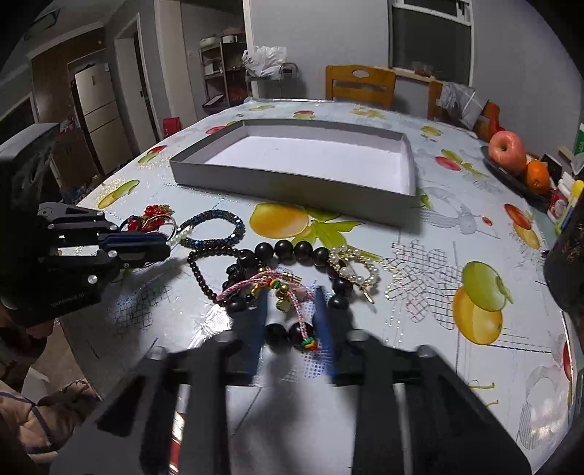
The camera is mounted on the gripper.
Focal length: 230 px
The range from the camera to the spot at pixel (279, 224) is 20.5 centimetres.
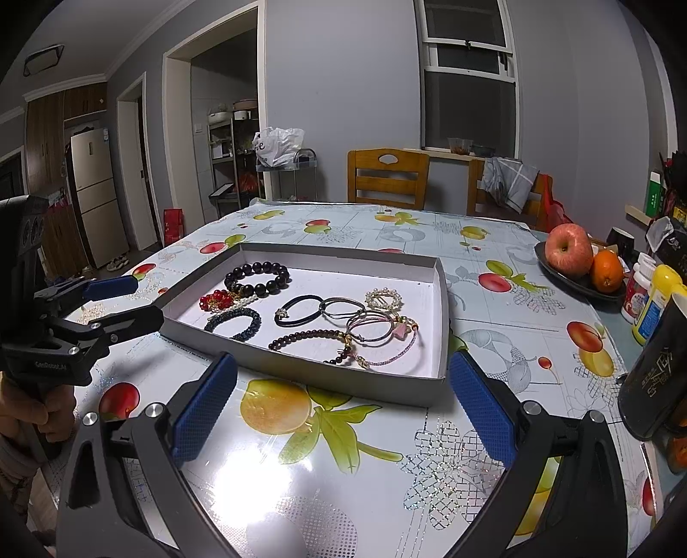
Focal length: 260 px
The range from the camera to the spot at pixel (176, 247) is 48.9 centimetres.
